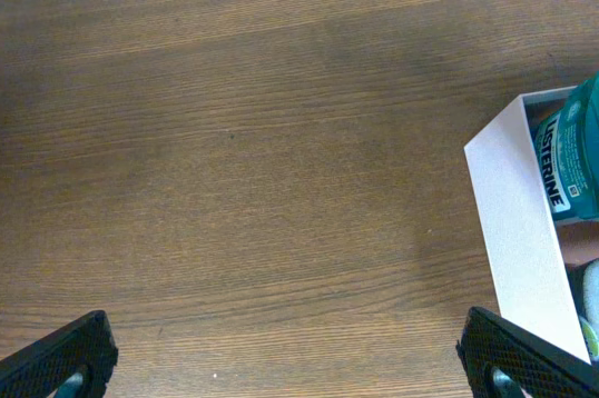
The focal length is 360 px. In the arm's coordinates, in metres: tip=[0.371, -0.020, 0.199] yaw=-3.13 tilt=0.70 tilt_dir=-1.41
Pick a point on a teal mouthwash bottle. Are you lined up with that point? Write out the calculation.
Teal mouthwash bottle: at (590, 139)
Spot straight below the gripper: (320, 300)
Offset right in the picture ≈ 0.139 m
Offset up in the picture ≈ 0.082 m
Picture right, in the arm's axes = (cos(yaw), sin(yaw)) = (cos(-3.13), sin(-3.13)) = (-1.000, -0.012)
Picture up, in the arm's axes = (-sin(yaw), cos(yaw)) = (0.012, -1.000)
Move = offset right × picture right + offset up × picture up = 0.139 × (-1.000, -0.012) + 0.082 × (0.012, -1.000) = (-0.138, -0.084) m
Goal = tip + move = (0.371, -0.020) + (-0.138, -0.084) = (0.233, -0.104) m
Distance to move = √((-0.138)² + (-0.084)²) = 0.162 m
Lined up (within 0.02 m)? 0.162 ≥ 0.02, so no
